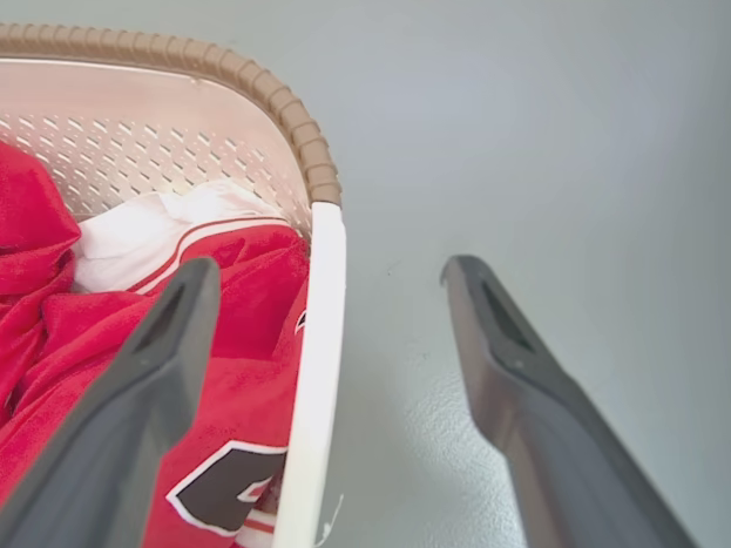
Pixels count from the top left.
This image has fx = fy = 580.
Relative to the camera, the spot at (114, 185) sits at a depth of 0.274 metres.
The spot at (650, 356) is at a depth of 0.278 metres.
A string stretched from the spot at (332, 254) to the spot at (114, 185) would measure 0.171 metres.
